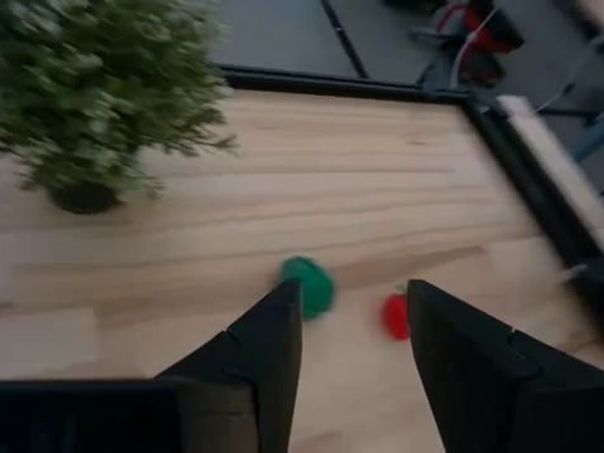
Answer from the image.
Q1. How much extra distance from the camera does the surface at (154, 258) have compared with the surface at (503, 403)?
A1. I'd say 11.1in.

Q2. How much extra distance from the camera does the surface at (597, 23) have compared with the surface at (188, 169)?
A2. I'd say 44.8in.

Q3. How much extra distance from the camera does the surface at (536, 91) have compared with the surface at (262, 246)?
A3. I'd say 92.7in.

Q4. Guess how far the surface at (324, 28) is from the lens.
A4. Roughly 92.6in.

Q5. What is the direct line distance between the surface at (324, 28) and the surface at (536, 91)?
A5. Approximately 61.2in.

